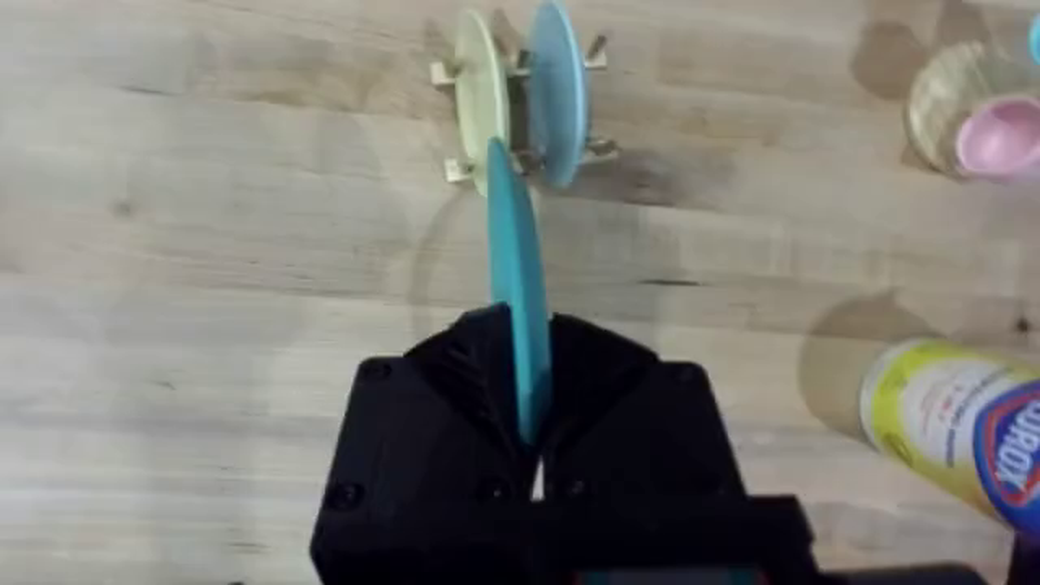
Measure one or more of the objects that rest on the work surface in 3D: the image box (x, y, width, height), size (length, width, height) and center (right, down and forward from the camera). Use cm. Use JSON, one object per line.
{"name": "round wooden object", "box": [453, 10, 57, 187], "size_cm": [10.4, 2.7, 11.6], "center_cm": [-2.7, -11.8, 38.0]}

